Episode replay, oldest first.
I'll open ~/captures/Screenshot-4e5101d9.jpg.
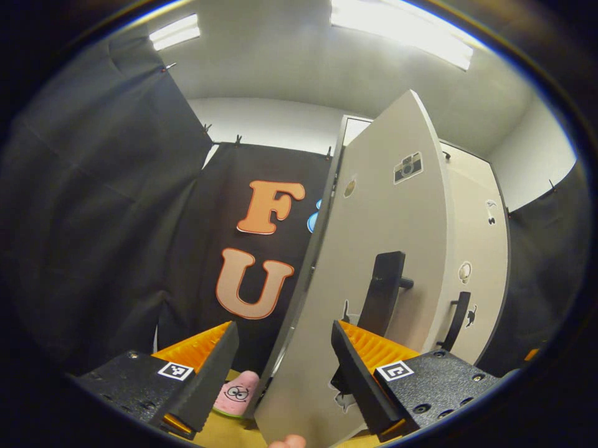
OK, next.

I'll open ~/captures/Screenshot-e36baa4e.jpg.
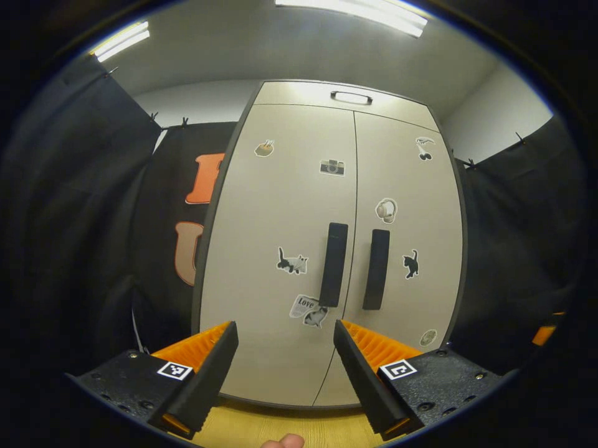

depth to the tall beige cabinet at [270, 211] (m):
0.357
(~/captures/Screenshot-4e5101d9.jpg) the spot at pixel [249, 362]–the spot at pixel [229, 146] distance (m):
1.328
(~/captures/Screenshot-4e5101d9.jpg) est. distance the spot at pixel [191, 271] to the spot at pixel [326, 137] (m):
1.483
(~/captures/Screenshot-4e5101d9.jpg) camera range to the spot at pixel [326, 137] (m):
1.515
